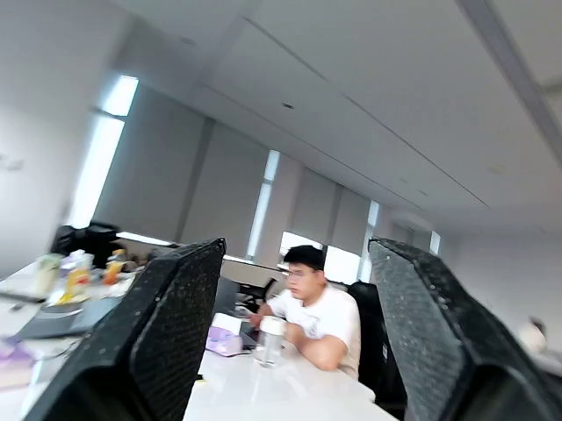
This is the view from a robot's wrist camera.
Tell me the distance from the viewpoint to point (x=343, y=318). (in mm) 1110 millimeters
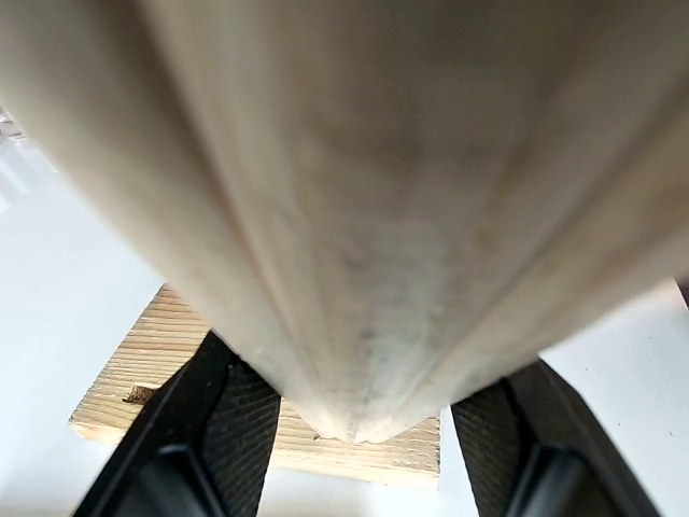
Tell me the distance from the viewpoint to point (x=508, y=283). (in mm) 46 millimeters
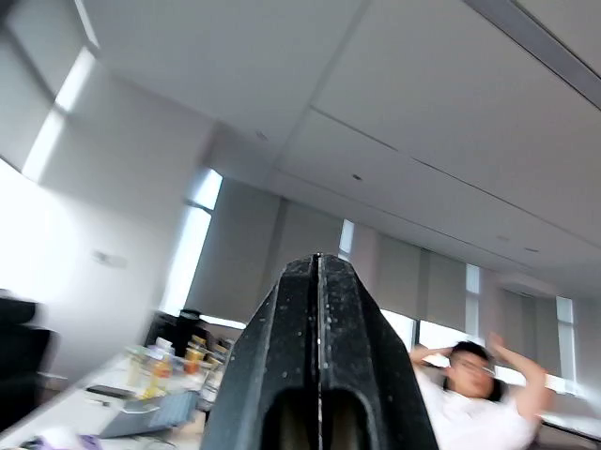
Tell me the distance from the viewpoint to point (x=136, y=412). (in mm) 892 millimeters
